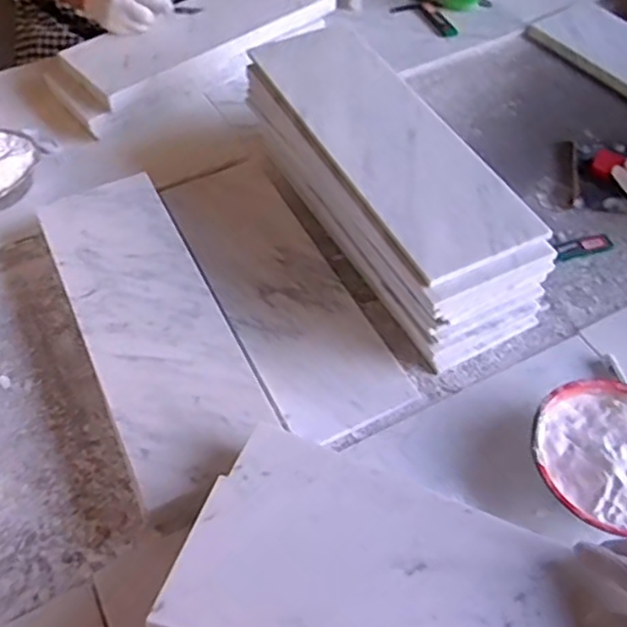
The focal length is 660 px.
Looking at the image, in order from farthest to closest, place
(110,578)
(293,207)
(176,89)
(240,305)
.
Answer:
1. (176,89)
2. (293,207)
3. (240,305)
4. (110,578)

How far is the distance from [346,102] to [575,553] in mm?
563

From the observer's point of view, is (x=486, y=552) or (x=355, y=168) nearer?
(x=486, y=552)

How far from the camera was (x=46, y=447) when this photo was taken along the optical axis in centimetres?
72.9

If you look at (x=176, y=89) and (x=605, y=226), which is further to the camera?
(x=176, y=89)

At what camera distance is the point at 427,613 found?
502 mm

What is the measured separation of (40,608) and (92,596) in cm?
5.1

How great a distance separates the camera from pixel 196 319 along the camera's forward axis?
2.496ft

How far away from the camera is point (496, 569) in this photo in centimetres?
54.4

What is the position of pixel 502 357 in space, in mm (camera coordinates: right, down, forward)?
(228, 53, 798)

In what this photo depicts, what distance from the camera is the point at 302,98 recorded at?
32.57 inches

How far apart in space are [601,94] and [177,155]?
0.70m

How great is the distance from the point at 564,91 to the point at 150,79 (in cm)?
67.9

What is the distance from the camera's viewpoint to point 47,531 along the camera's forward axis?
0.68 metres

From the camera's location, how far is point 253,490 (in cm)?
59.2

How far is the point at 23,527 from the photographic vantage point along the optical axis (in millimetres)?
682

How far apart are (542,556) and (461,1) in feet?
3.39

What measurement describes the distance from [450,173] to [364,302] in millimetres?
199

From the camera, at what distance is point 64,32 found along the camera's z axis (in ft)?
4.08

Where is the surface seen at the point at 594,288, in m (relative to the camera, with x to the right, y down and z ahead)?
(0.363, -0.032, 0.855)

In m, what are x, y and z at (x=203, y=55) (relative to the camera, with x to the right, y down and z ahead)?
(-0.175, -0.410, 1.051)

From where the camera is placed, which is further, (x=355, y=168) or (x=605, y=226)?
(x=605, y=226)

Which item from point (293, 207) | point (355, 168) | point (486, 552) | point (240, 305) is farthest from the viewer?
point (293, 207)
